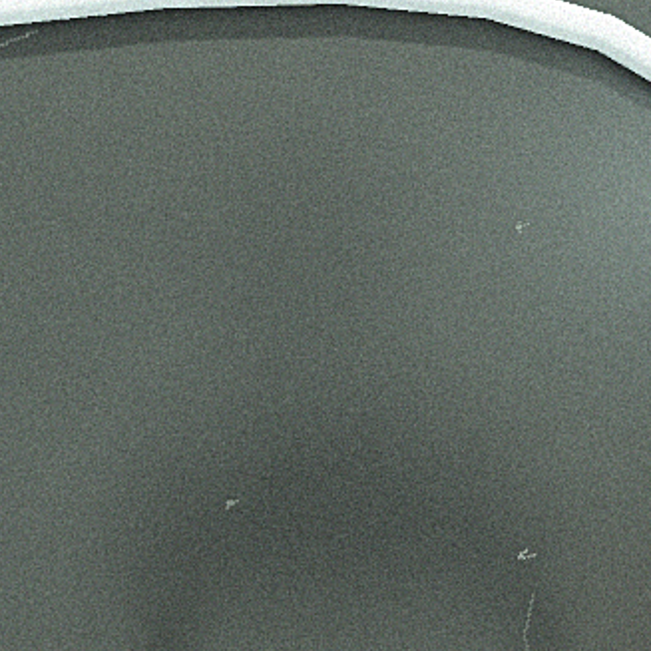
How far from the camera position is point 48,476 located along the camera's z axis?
0.170 m

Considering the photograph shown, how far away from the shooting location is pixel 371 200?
0.547 feet

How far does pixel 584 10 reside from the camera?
0.159 meters

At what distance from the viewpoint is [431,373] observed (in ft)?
0.557

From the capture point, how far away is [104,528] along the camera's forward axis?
171mm

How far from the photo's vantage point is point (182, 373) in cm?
16.9

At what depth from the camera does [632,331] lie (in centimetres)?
17.0

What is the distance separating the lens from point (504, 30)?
164 millimetres
